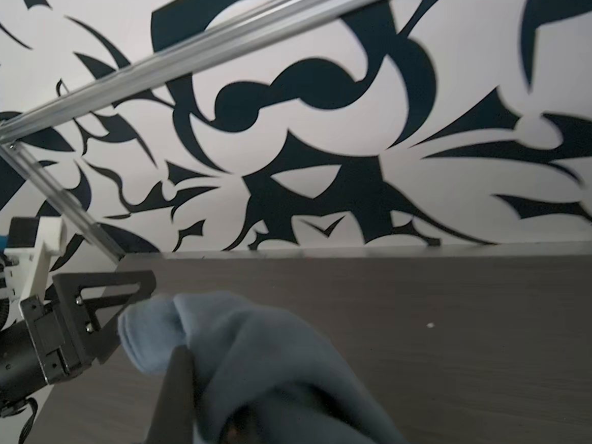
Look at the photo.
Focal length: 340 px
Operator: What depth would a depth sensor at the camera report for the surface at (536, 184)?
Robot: 19.6 inches
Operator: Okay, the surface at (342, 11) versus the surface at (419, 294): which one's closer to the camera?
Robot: the surface at (342, 11)
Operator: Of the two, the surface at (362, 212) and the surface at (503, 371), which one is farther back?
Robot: the surface at (362, 212)
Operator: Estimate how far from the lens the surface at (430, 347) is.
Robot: 20.5 inches
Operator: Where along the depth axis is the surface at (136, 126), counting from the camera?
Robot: 21.4 inches
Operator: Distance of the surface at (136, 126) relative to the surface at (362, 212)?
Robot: 16.0 inches
